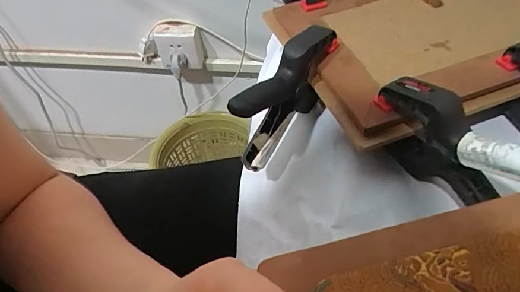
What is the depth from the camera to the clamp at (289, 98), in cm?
26.5
